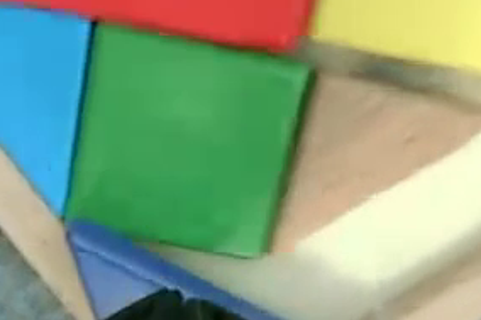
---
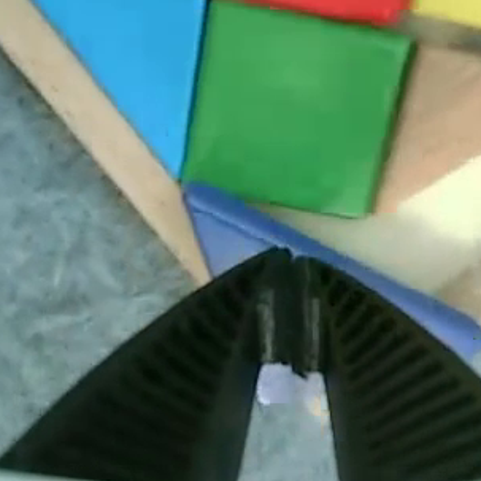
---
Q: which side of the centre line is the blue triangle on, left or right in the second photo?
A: left
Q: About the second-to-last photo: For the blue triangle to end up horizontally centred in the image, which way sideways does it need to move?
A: right
